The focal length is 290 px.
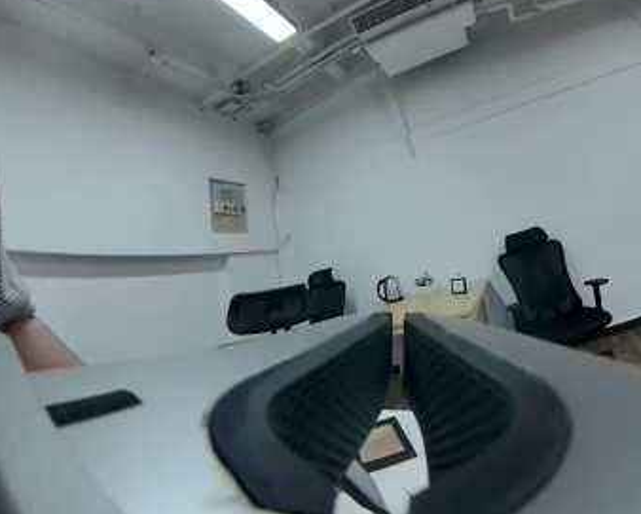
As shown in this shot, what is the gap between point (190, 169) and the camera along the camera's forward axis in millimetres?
2843

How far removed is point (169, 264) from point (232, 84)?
172.2cm

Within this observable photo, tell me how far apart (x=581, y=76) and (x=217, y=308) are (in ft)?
13.31

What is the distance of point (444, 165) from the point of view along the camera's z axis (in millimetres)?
2310

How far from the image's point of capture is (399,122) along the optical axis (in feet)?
8.34

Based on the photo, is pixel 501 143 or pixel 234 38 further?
pixel 234 38

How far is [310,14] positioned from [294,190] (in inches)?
77.56

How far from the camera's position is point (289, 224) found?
3531 millimetres

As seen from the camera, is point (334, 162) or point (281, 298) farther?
point (334, 162)

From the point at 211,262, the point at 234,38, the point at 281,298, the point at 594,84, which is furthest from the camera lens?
the point at 211,262

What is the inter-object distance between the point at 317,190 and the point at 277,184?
26.25 inches

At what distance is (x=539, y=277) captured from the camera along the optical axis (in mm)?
1722

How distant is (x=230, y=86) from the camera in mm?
2346

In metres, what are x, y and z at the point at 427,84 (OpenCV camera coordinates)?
(1.007, -1.674, 2.316)

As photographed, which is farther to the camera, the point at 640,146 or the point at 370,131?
the point at 370,131

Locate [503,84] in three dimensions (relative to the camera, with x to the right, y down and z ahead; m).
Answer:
(1.592, -1.484, 1.866)

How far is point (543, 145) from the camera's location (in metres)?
1.75

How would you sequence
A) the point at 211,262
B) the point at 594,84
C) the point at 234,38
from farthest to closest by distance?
the point at 211,262 > the point at 234,38 > the point at 594,84

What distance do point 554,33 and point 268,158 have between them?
11.878 ft

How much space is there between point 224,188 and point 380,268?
188.0 cm

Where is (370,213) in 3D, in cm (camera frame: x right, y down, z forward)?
(49.3, -42.5, 282.1)

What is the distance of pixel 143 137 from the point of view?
2.43 m

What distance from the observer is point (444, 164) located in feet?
7.57
